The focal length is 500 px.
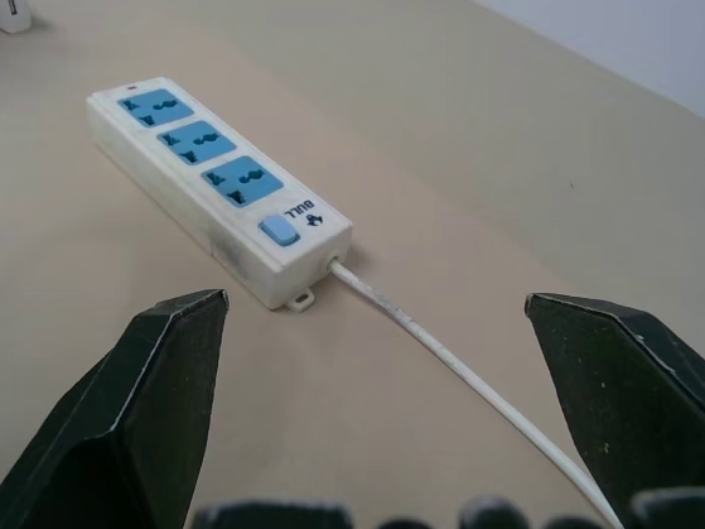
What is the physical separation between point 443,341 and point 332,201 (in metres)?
0.110

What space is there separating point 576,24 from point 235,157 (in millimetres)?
483

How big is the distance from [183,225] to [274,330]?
0.081 metres

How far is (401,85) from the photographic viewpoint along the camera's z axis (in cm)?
43.0

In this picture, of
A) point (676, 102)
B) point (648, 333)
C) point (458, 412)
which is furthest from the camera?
point (676, 102)

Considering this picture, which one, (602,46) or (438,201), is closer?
(438,201)

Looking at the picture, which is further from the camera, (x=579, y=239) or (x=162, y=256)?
(x=579, y=239)

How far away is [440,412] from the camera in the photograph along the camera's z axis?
0.744 feet

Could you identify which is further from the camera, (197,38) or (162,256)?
(197,38)

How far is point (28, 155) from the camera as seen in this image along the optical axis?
0.280 metres

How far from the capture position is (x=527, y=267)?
0.304m

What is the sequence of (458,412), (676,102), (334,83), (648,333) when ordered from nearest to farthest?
(648,333) → (458,412) → (334,83) → (676,102)

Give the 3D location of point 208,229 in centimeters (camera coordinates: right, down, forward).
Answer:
(-7.3, -1.8, 25.1)

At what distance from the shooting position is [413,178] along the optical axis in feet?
1.118

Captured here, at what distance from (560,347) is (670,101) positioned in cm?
57.4

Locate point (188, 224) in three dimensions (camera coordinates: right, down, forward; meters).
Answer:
(-0.087, -0.022, 0.263)

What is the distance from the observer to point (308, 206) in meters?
0.260

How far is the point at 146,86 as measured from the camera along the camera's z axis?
0.301m

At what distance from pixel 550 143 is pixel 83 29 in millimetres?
391

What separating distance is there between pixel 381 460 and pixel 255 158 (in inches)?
6.63

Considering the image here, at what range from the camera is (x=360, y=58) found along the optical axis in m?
0.449

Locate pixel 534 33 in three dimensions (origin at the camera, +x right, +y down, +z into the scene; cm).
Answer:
(21.9, -27.8, 59.5)

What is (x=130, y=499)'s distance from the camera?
0.061 metres
